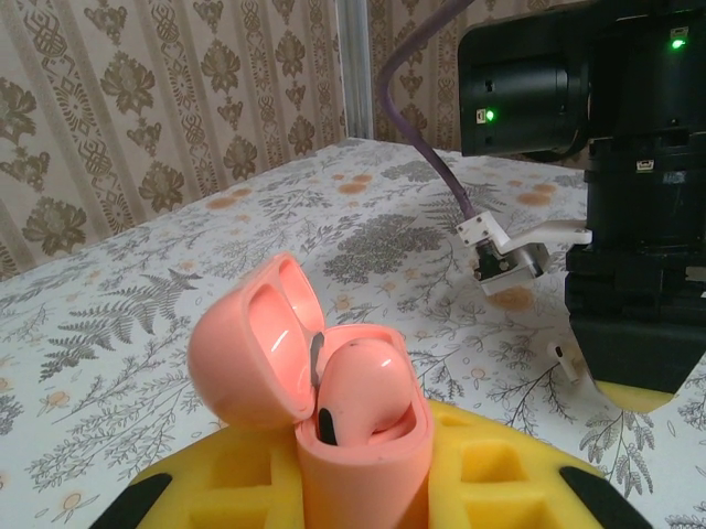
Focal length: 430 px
**quick check: the charging case located at (360,441) or the surface at (656,44) closer to cam? Return JSON.**
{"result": "charging case located at (360,441)"}

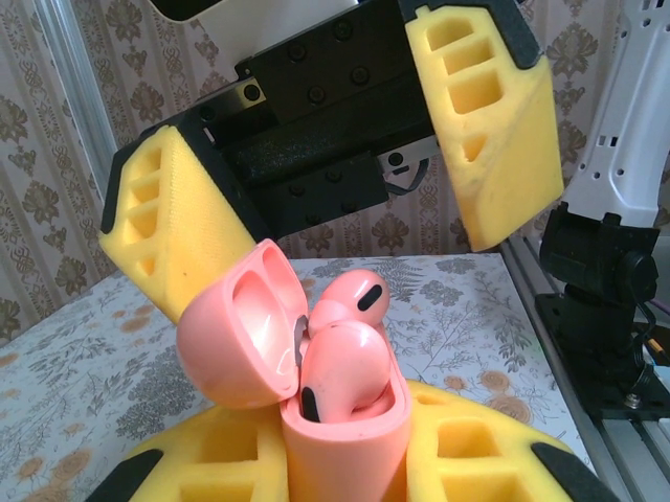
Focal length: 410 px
**quick check: the pink case located at (345,430) or the surface at (317,26) closer to cam? Return JSON.**
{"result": "pink case located at (345,430)"}

